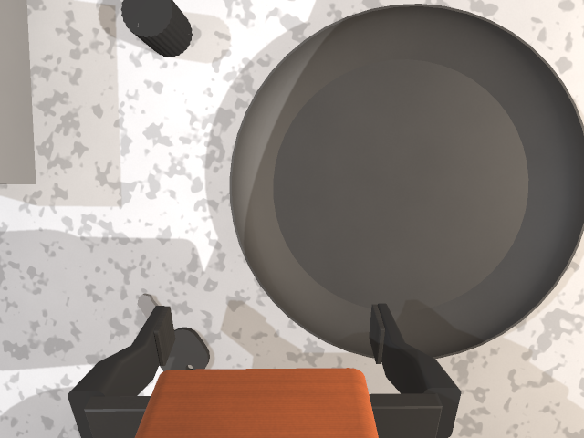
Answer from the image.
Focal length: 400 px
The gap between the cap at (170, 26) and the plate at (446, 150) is 4.8 cm.
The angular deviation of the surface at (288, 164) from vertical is 90 deg.
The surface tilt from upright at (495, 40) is 39 deg.
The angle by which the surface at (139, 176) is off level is 0 deg.
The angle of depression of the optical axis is 84 deg.
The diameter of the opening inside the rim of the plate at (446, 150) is 16.4 cm.
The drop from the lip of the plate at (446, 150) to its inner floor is 1.7 cm.
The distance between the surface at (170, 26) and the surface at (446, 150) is 14.4 cm.
